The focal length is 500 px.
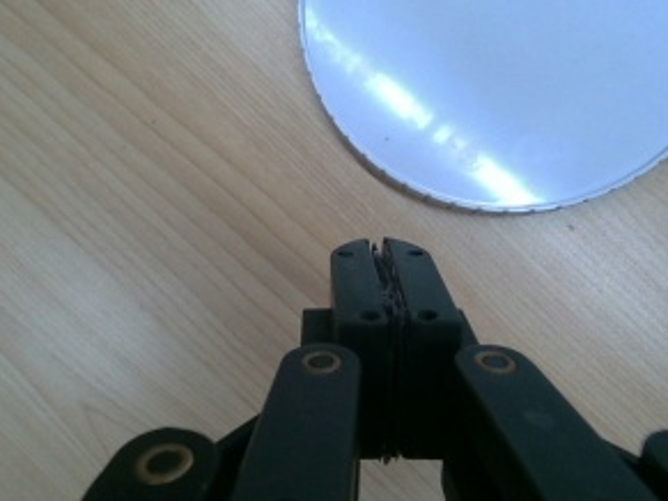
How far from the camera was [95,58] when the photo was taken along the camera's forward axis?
0.228 m

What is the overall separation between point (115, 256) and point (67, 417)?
0.081 m

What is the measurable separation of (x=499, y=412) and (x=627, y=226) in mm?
173

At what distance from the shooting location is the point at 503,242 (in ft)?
0.675

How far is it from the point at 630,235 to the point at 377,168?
0.344 feet

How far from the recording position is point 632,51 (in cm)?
19.0

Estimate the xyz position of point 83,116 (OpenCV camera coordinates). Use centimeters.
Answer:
(-11.5, -6.2, 23.0)

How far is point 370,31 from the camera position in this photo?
7.91 inches

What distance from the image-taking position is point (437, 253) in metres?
0.209

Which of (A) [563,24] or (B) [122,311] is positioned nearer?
(A) [563,24]

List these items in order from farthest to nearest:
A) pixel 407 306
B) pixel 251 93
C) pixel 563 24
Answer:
pixel 251 93 > pixel 563 24 > pixel 407 306

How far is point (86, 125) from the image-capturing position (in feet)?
0.753

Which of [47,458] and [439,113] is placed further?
[47,458]

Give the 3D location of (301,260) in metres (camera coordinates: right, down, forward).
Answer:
(-0.014, 0.005, 0.217)

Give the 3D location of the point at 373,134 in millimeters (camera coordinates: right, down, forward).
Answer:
(16, -46, 199)

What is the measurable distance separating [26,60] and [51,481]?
0.199 metres

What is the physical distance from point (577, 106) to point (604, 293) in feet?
0.245

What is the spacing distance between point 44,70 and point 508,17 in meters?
0.207

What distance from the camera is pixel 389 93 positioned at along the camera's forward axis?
199 millimetres

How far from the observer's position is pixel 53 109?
0.232 meters

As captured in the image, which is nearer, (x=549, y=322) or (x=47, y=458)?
(x=549, y=322)

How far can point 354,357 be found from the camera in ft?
0.241

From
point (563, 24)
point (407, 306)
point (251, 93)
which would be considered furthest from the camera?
point (251, 93)
